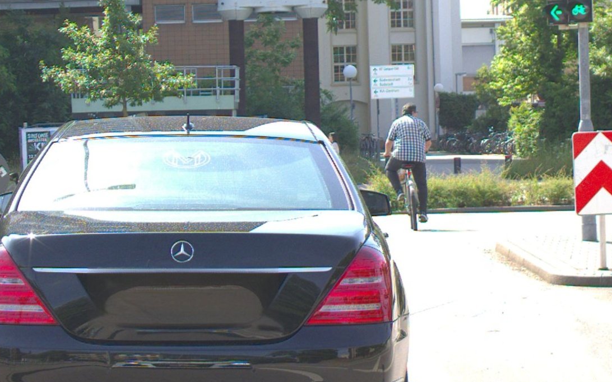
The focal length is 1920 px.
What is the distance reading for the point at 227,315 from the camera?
703 cm

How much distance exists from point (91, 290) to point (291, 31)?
63976 mm

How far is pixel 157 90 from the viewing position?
45.4 m

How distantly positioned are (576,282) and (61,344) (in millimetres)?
10815

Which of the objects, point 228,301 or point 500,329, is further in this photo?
point 500,329

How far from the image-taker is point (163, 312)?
278 inches

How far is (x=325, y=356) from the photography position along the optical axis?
7009 millimetres

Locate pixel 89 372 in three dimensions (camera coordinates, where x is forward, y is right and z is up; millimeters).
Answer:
(6999, -788, -657)

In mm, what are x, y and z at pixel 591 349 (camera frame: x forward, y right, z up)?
(12757, 1880, -1036)

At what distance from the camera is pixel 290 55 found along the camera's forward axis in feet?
233

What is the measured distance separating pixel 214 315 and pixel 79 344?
1.72 ft

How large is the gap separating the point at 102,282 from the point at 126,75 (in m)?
39.4

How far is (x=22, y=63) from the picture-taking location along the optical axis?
190 feet

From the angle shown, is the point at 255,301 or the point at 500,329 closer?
the point at 255,301

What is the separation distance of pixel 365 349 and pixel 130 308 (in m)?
0.87

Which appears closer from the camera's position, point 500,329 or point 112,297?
point 112,297

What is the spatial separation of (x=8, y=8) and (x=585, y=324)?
179ft

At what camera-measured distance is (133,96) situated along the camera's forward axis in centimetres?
4522

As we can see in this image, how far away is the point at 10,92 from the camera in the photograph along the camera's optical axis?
206 ft

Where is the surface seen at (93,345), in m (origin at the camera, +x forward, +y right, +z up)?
(7.15, -0.79, -0.57)

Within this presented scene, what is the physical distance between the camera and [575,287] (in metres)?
17.3
